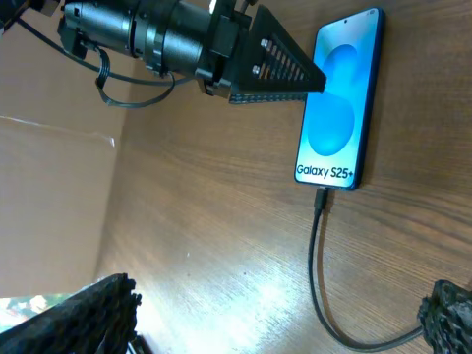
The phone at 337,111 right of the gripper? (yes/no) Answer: yes
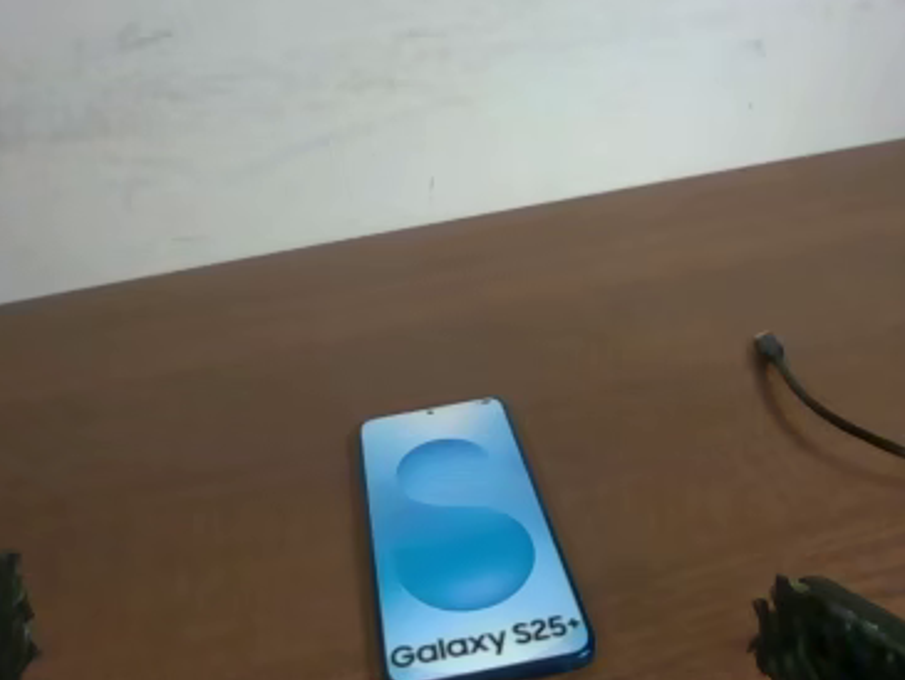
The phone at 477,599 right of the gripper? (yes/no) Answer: yes
